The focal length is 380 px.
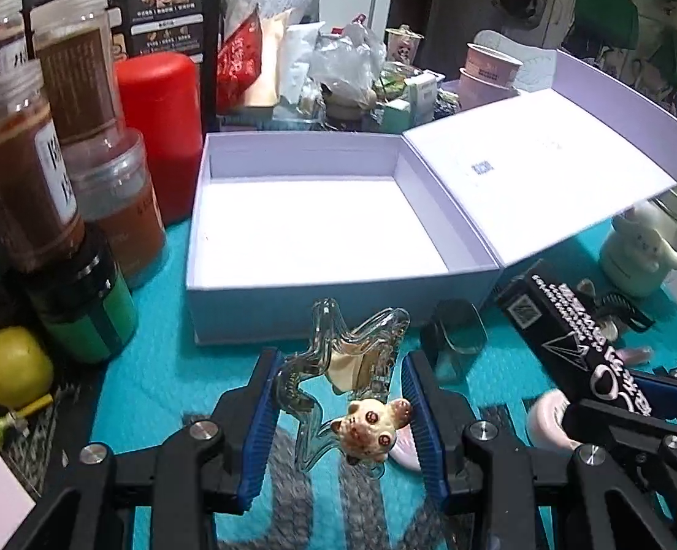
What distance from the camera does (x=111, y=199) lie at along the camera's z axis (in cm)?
22.6

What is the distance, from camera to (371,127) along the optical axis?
0.606 m

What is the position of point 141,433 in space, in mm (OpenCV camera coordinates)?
(-123, 100, 197)

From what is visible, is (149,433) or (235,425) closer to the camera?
(235,425)

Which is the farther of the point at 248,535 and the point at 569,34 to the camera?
the point at 569,34

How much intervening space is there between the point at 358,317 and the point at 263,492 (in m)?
0.136

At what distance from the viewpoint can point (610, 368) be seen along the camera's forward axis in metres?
0.118

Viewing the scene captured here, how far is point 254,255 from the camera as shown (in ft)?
1.045

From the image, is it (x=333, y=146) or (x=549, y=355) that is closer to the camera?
(x=549, y=355)

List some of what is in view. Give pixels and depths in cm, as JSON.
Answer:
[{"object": "small bear charm", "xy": [371, 428], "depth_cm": 9.9}, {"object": "red canister", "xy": [162, 122], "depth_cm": 27.3}]

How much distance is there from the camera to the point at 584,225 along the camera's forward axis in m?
0.257

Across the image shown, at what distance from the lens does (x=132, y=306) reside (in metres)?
0.244

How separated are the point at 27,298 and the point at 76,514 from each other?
0.192 m

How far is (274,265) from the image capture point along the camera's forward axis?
0.314 meters

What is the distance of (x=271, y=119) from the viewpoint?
44.8 cm

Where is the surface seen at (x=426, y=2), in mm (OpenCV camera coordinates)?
(878, -2692, 2952)

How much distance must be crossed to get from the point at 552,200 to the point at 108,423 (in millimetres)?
379

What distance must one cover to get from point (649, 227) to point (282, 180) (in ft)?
1.352
